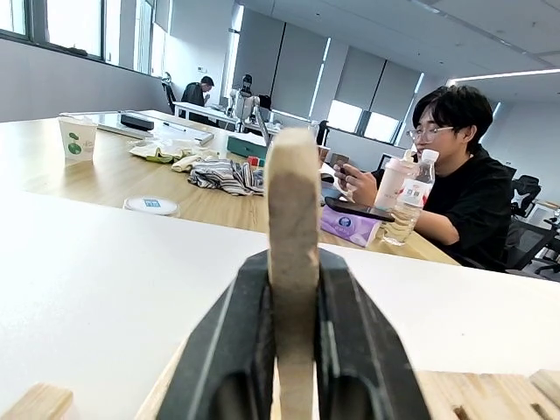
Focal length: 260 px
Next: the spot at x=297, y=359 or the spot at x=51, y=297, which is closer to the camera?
The spot at x=297, y=359.
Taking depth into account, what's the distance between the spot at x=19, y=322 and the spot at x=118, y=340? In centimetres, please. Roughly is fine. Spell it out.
Eight centimetres.
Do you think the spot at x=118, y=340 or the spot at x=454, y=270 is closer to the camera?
The spot at x=118, y=340.
